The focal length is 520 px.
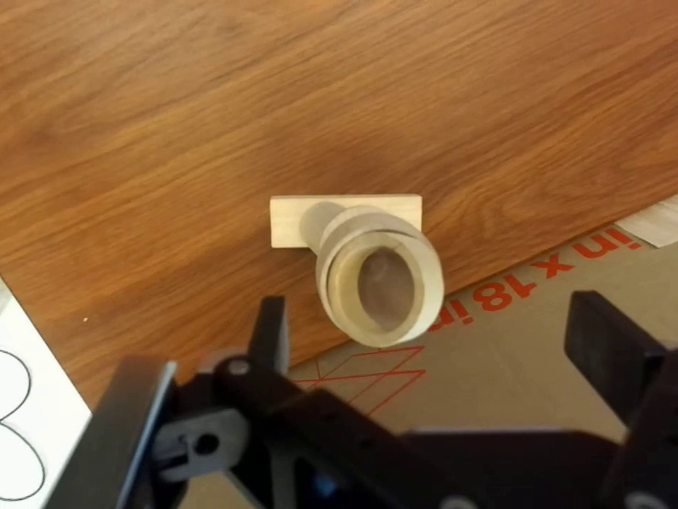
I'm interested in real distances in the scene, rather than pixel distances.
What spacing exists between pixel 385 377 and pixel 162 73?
237 millimetres

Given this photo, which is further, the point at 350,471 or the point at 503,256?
the point at 503,256

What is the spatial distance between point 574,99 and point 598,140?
3.3 cm

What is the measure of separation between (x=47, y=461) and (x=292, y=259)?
1155mm

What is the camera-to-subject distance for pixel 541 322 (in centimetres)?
33.0

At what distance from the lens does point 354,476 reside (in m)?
0.077

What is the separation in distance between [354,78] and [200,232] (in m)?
0.142

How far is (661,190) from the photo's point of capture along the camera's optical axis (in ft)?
1.175

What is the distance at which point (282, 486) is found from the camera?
9.7 centimetres

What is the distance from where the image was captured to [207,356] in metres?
0.368

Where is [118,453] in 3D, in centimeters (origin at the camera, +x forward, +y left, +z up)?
(8.7, 3.7, -3.3)

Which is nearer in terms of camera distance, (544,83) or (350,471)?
(350,471)

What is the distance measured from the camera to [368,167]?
342mm

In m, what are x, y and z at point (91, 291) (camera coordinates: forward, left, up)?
(0.352, 0.167, -0.025)

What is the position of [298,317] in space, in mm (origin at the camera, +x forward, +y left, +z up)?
(366, 29, -44)

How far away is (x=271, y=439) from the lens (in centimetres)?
9.4

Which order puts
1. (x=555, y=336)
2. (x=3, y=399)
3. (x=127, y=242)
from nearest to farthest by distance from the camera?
(x=555, y=336) → (x=127, y=242) → (x=3, y=399)

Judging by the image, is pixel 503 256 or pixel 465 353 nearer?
pixel 465 353

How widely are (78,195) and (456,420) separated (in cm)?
27.1

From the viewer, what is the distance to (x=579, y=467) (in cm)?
8.6

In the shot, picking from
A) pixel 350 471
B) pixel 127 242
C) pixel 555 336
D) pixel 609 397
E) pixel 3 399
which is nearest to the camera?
pixel 350 471

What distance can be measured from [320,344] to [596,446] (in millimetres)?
289

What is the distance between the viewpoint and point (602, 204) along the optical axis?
1.176 ft
